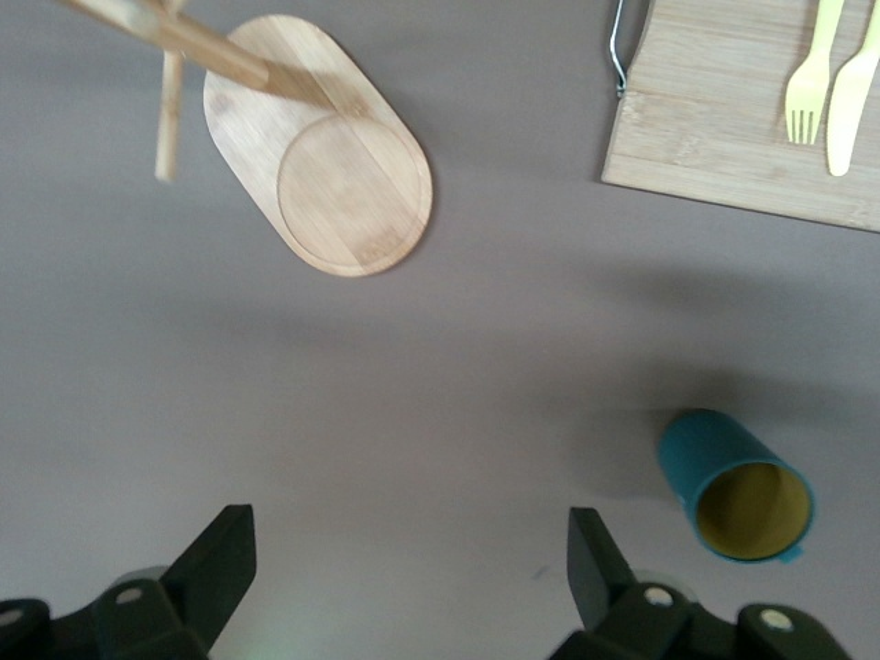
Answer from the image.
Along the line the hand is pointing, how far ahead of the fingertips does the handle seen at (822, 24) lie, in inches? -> About 8.5 in.
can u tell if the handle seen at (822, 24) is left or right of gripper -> Right.
